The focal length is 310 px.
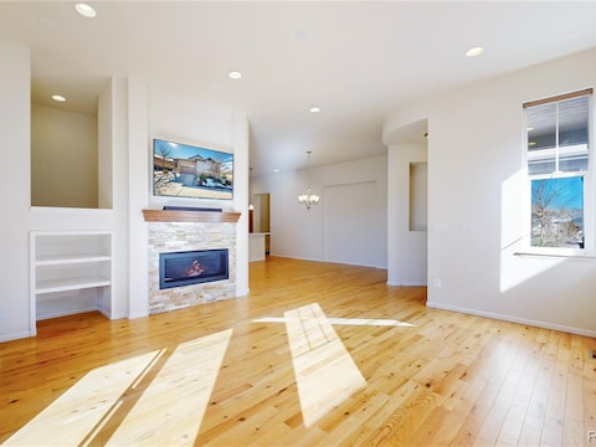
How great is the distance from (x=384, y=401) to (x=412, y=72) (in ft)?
12.0

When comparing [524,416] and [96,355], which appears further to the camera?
[96,355]

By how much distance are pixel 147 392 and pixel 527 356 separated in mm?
3284

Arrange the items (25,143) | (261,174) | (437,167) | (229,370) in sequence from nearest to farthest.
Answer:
(229,370)
(25,143)
(437,167)
(261,174)

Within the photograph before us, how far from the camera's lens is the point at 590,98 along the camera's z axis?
366 cm

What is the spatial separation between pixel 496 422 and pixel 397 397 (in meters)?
0.56

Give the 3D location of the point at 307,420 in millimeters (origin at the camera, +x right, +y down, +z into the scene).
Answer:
(46, 1220, 1926)

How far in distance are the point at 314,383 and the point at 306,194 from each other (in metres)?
8.17

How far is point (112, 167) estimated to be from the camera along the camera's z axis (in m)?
3.82

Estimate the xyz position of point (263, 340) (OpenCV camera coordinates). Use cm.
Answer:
(-37, 121, 317)

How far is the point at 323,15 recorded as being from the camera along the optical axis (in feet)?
9.14

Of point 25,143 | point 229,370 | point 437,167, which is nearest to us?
point 229,370

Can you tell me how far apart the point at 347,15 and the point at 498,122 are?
2.53 metres

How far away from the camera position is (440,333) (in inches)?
140

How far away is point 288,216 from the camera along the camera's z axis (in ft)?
35.4

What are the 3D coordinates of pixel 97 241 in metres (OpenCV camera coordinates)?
(-2.80, 0.25, 4.03)

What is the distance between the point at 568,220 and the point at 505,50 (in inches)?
79.9

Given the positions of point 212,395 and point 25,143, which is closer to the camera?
point 212,395

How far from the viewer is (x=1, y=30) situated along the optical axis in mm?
2774

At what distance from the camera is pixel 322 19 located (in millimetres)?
2839

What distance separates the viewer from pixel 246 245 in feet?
17.2

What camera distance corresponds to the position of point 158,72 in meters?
3.71

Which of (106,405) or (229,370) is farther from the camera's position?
(229,370)
